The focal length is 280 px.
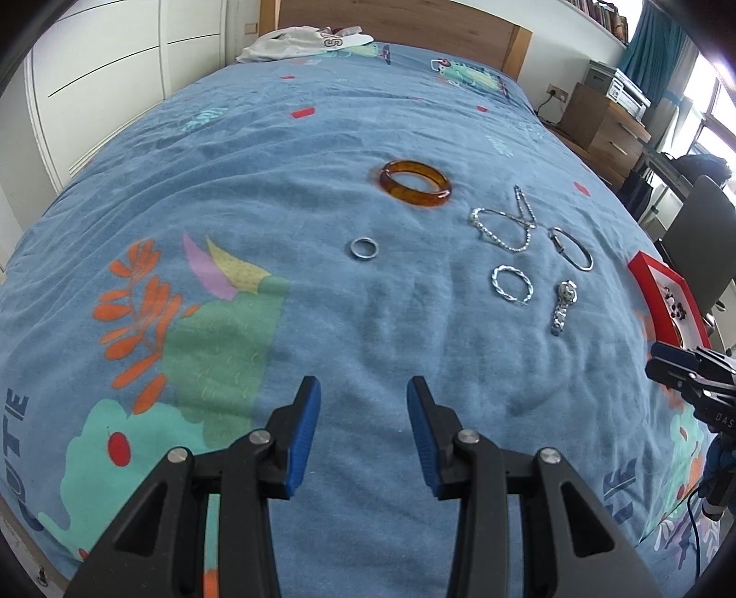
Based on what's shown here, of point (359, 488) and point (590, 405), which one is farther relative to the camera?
point (590, 405)

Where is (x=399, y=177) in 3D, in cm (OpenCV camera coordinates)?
(3.7, -13.8, 27.2)

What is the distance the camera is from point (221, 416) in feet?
0.45

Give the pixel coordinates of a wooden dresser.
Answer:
[603,122]

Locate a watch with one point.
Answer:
(564, 305)

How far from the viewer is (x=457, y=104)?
55.8 cm

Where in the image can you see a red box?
[644, 280]

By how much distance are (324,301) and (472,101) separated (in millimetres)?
843

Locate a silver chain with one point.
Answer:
(504, 224)

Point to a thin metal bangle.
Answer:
(573, 248)

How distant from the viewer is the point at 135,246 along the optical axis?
188 mm

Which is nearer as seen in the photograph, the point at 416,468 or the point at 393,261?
the point at 416,468

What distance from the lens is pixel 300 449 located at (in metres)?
0.08

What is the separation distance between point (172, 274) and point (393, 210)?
193 mm

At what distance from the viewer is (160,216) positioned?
206mm

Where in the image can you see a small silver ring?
(364, 248)

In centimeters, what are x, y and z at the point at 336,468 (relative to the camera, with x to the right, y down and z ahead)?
(-1.5, 8.5, 13.4)

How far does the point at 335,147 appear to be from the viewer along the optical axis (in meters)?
0.29

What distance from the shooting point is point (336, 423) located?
147 mm

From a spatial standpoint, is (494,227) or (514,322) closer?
(514,322)

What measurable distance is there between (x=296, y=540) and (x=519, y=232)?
0.32 meters

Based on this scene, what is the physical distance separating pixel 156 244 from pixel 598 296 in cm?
43.4

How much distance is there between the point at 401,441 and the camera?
14.6cm
